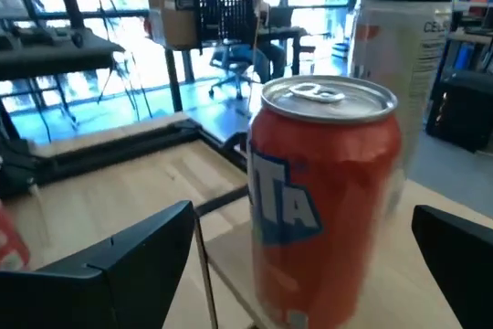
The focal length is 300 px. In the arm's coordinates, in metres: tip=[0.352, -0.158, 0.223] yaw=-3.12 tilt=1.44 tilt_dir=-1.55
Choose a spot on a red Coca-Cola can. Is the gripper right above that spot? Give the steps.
Red Coca-Cola can: at (5, 248)
Where the gripper would land: (311, 216)
Gap right in the image ≈ -0.327 m
Gap up in the image ≈ 0.164 m (measured in the arm's xy plane; from this camera angle, the point appears below the landing spot)
Image right, in the arm's axes = (cos(yaw), sin(yaw)) = (cos(-3.12), sin(-3.12)) = (-1.000, -0.022)
Image up, in the arm's axes = (-sin(yaw), cos(yaw)) = (0.022, -1.000)
Move = gap right × image right + gap up × image up = -0.327 × (-1.000, -0.022) + 0.164 × (0.022, -1.000) = (0.331, -0.157) m
Target = tip + move = (0.352, -0.158) + (0.331, -0.157) = (0.683, -0.315) m
Length of the move = √(0.331² + (-0.157)²) = 0.366 m
Lined up (within 0.02 m)? 0.366 ≥ 0.02, so no
